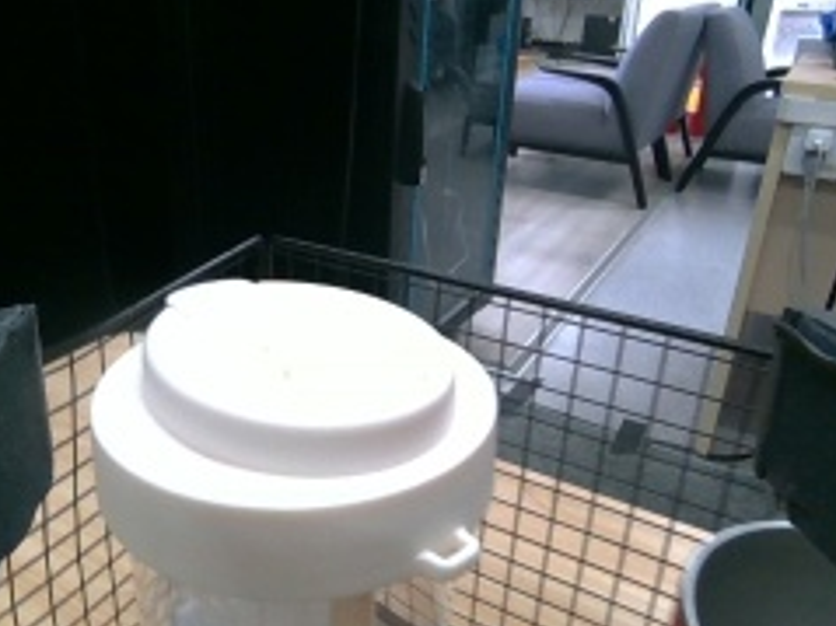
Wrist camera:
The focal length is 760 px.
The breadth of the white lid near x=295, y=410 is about 7.4 cm.
